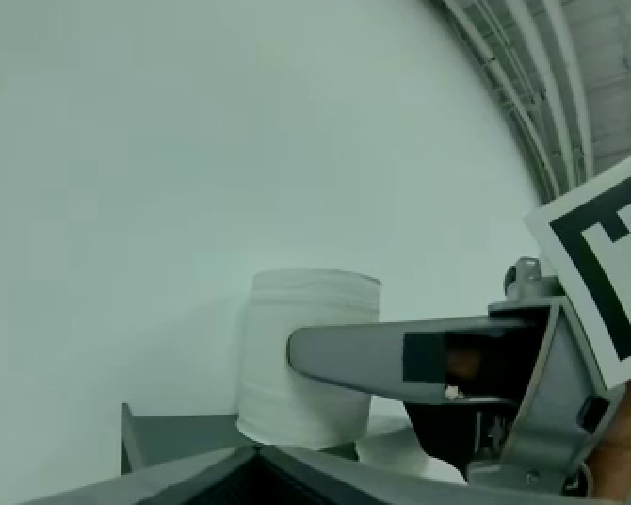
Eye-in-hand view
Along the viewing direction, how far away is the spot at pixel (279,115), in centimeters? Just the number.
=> 27.0
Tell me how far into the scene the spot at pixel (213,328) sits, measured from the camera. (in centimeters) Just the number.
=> 18.2
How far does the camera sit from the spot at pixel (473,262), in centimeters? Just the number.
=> 57.4
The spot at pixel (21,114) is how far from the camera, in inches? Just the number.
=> 4.7
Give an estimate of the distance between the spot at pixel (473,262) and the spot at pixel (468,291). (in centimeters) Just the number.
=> 7.6
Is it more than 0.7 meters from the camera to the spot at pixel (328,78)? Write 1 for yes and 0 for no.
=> 0
